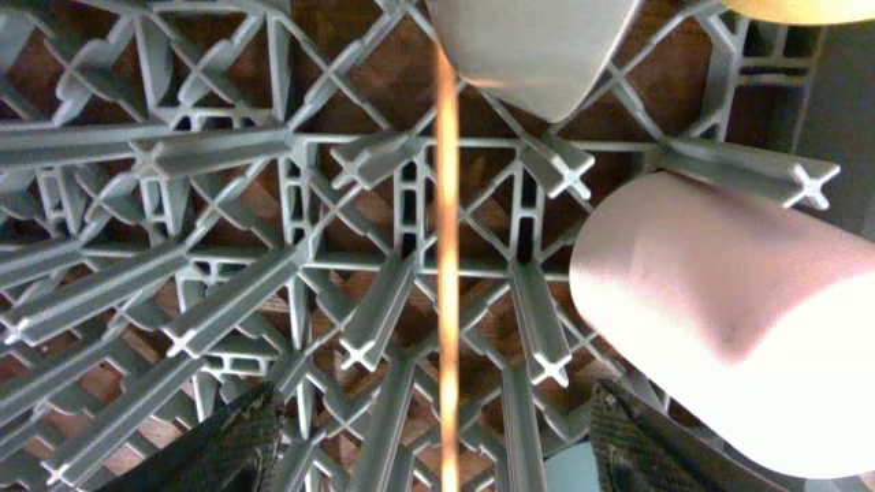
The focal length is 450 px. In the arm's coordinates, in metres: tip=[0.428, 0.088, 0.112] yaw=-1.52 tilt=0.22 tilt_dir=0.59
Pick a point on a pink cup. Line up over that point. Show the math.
Pink cup: pixel (711, 301)
Going straight down, the gripper lands at: (463, 261)
Offset right in the image: about 0.065 m
Offset up in the image: about 0.018 m, ignoring height (the point only appears below the landing spot because of the viewpoint)
Image right, in the arm's axes = (cos(yaw), sin(yaw)) = (cos(-1.52), sin(-1.52)) = (0.051, -0.999)
Image up, in the arm's axes = (-sin(yaw), cos(yaw)) = (0.999, 0.051)
Move = offset right * image right + offset up * image up = 0.065 * (0.051, -0.999) + 0.018 * (0.999, 0.051) = (0.021, -0.064) m
Target = tip + move = (0.428, 0.088) + (0.021, -0.064) = (0.449, 0.024) m
Distance to move = sqrt(0.021^2 + (-0.064)^2) = 0.067 m
Lined up before the move (within 0.02 m)? 0.067 >= 0.02, so no
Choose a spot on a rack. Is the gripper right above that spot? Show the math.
Rack: pixel (342, 274)
Going straight down, the gripper lands at: (463, 261)
Offset right in the image: about -0.057 m
Offset up in the image: about -0.010 m
Image right, in the arm's axes = (cos(yaw), sin(yaw)) = (cos(-1.52), sin(-1.52)) = (0.051, -0.999)
Image up, in the arm's axes = (-sin(yaw), cos(yaw)) = (0.999, 0.051)
Move = offset right * image right + offset up * image up = -0.057 * (0.051, -0.999) + (-0.010) * (0.999, 0.051) = (-0.013, 0.056) m
Target = tip + move = (0.428, 0.088) + (-0.013, 0.056) = (0.415, 0.144) m
Distance to move = sqrt((-0.013)^2 + 0.056^2) = 0.057 m
Lined up (within 0.02 m)? 0.057 >= 0.02, so no
